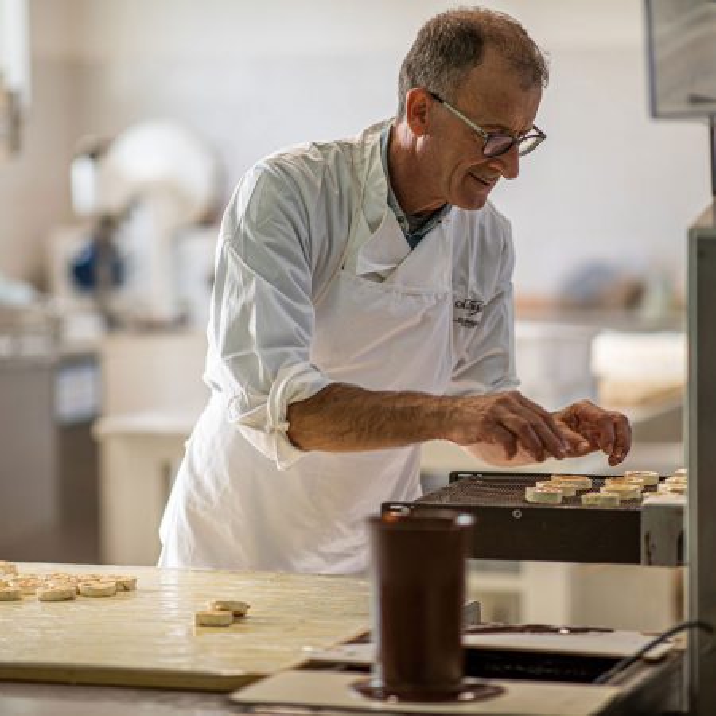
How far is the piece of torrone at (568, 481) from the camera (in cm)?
309.7
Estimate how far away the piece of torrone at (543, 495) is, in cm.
296.5
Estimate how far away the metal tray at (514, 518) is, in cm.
289.3
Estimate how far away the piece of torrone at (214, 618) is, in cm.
285.7
